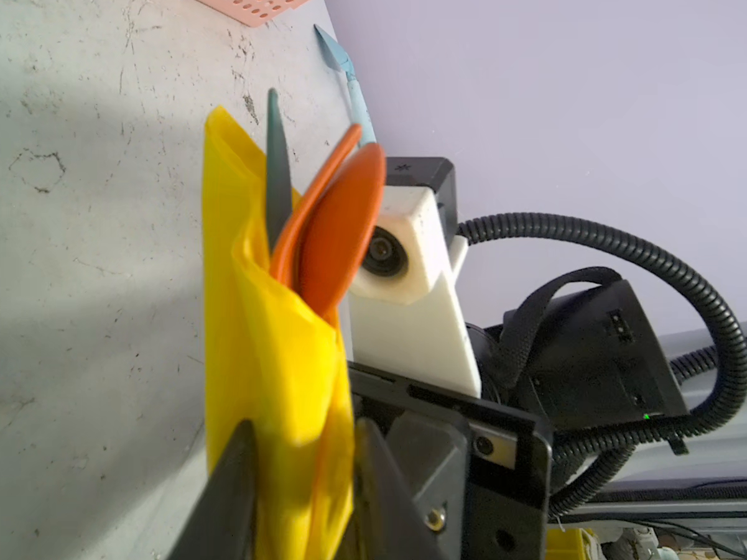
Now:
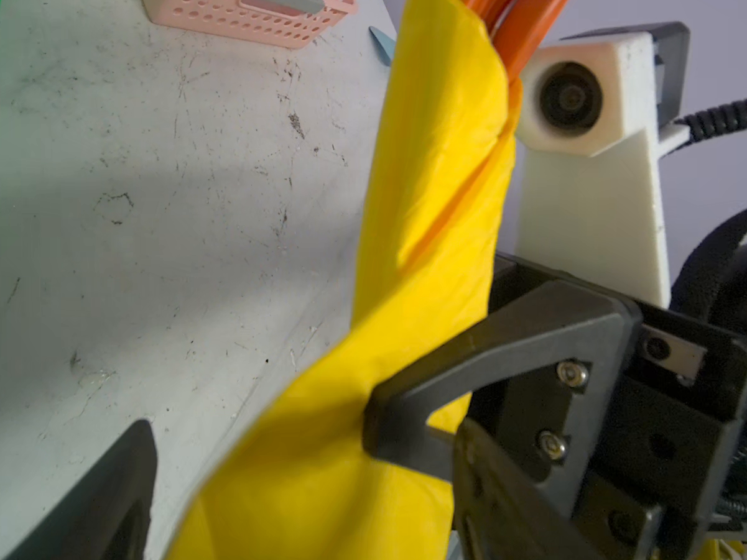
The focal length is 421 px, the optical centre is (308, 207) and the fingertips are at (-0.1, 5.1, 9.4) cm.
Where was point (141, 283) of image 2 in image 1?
[73, 275]
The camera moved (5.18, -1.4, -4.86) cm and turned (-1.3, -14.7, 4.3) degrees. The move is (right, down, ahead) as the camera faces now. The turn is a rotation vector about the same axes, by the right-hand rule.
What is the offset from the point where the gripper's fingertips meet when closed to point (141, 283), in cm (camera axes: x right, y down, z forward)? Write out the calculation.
In image 1: (73, 275)
Lens distortion: small
With the camera's turn undone = (73, 275) rotated by (1.3, 14.7, -4.3) degrees = (204, 271)
Disparity in x = 204 - 141 = 63 px
Pixels from centre = 204 - 308 = -104 px
Depth = (focal length * move right - pixels from centre * move ahead) / disparity = (421 * 5.18 - (-104) * (-4.86)) / 63 = (2180.78 - 505.44) / 63 = 1675.34 / 63 = 26.6 cm
Right of the camera: about -10.6 cm
Down from the camera: about 4.5 cm
From the fingertips = (right, down, depth) - fingertips = (-10.6, 4.5, 26.6) - (-0.1, 5.1, 9.4) = (-10.5, -0.6, 17.2) cm
Between the fingers? no
